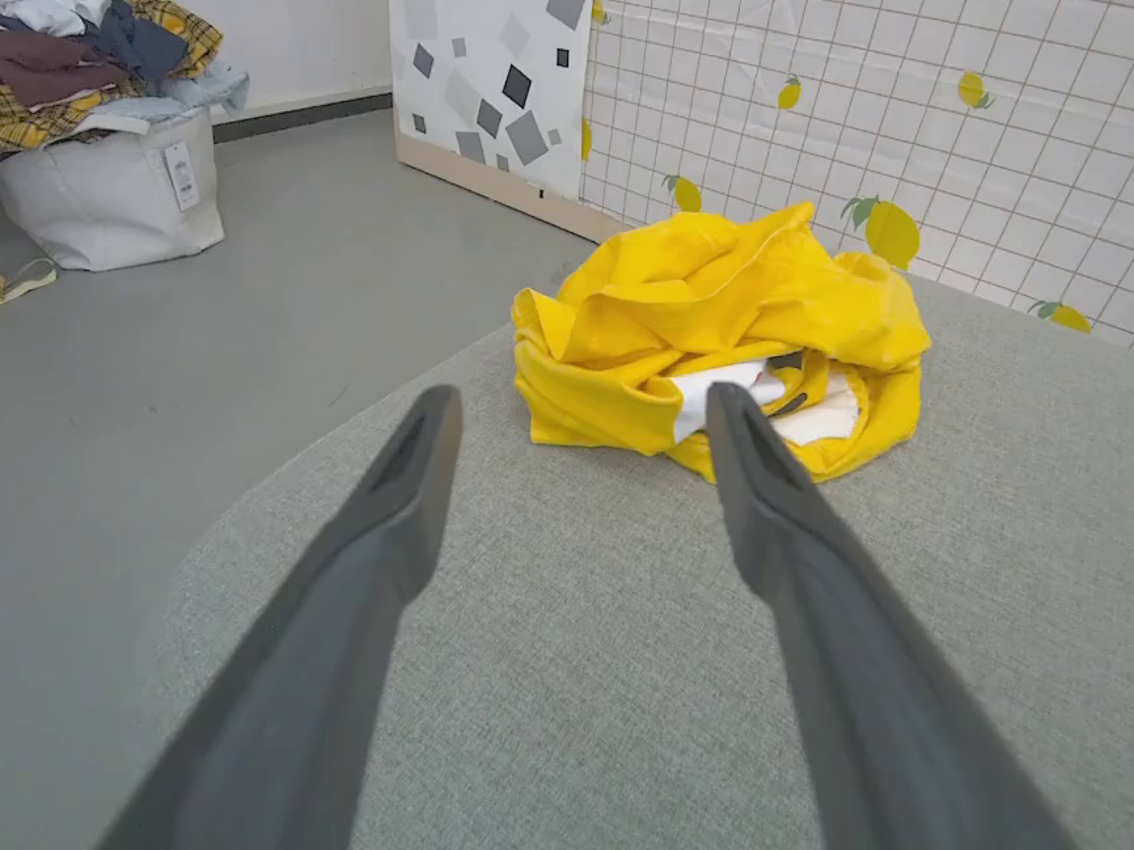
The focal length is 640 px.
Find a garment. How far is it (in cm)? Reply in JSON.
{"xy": [724, 335], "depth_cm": 29.1}
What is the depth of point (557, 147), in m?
1.26
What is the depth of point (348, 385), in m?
0.93
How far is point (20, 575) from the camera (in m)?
0.65
